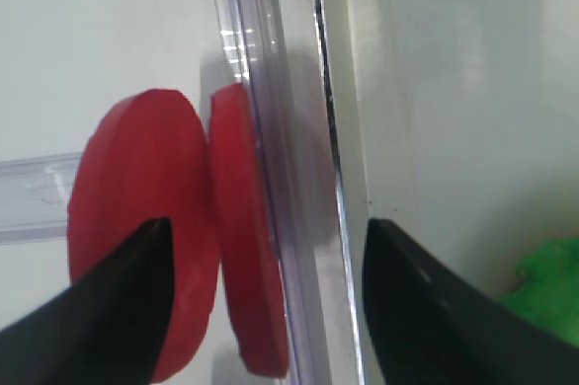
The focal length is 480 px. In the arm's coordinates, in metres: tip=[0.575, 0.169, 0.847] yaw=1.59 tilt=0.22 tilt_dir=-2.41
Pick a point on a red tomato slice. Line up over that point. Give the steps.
Red tomato slice: pixel (145, 165)
Spot straight below the gripper: (268, 239)
Offset right in the image ~ -0.032 m
Offset up in the image ~ 0.018 m
Image right, in the arm's axes = (cos(yaw), sin(yaw)) = (cos(1.59), sin(1.59)) = (-0.019, 1.000)
Image up, in the arm's axes = (-sin(yaw), cos(yaw)) = (-1.000, -0.019)
Move = offset right * image right + offset up * image up = -0.032 * (-0.019, 1.000) + 0.018 * (-1.000, -0.019) = (-0.017, -0.032) m
Goal = tip + move = (0.575, 0.169) + (-0.017, -0.032) = (0.558, 0.137) m
Distance to move = sqrt((-0.017)**2 + (-0.032)**2) = 0.036 m
Lined up already (within 0.02 m)? 0.036 >= 0.02, so no
